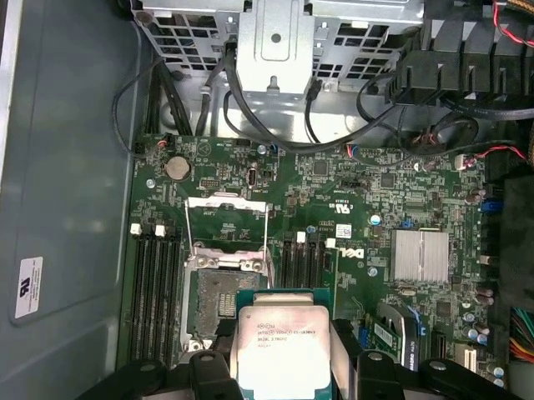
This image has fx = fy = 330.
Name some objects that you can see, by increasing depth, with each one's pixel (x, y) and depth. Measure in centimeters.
- black cable: [457, 105]; 21.9 cm
- black cable: [235, 88]; 22.2 cm
- black cable: [114, 108]; 24.9 cm
- silver heat sink: [420, 256]; 27.0 cm
- green computer motherboard: [406, 236]; 27.2 cm
- black memory slot: [320, 254]; 27.6 cm
- black cable: [360, 108]; 27.6 cm
- black memory slot: [310, 269]; 27.7 cm
- black memory slot: [299, 258]; 27.8 cm
- black memory slot: [287, 249]; 27.9 cm
- black memory slot: [159, 278]; 27.9 cm
- black memory slot: [173, 247]; 27.9 cm
- black memory slot: [141, 242]; 27.9 cm
- black memory slot: [150, 254]; 28.0 cm
- black cable: [315, 87]; 29.6 cm
- black cable: [180, 117]; 30.3 cm
- black cable: [200, 127]; 30.3 cm

